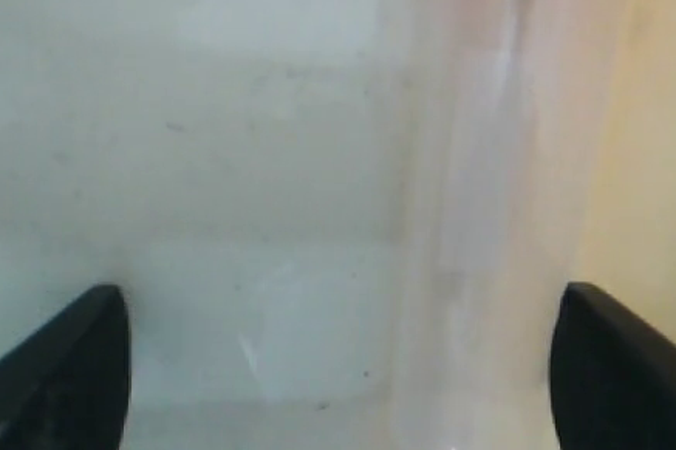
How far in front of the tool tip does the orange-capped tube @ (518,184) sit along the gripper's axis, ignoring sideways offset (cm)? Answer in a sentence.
Projected onto the approach axis, the distance from the fingertips to the orange-capped tube @ (518,184) comes to 2.2 cm.
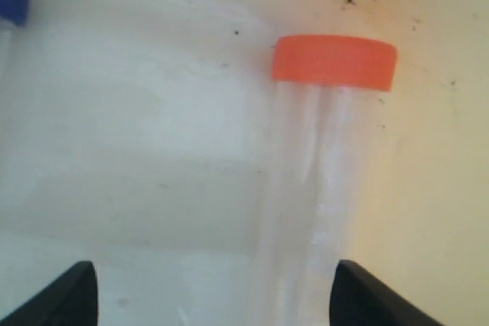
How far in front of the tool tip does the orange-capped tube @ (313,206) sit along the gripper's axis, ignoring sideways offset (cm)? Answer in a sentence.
Projected onto the approach axis, the distance from the fingertips to the orange-capped tube @ (313,206) comes to 3.3 cm.
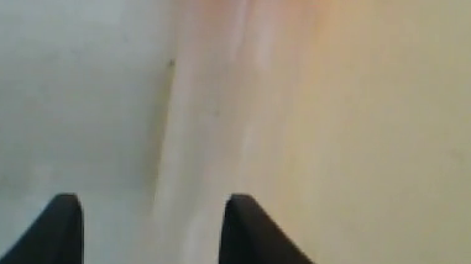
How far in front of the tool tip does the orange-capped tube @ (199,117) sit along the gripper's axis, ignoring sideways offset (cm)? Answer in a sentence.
Projected onto the approach axis, the distance from the fingertips to the orange-capped tube @ (199,117) comes to 3.9 cm.
